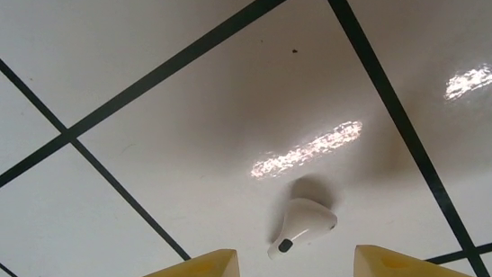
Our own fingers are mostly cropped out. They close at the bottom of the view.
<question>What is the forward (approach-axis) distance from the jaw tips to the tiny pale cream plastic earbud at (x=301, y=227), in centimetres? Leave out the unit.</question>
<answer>1.8</answer>
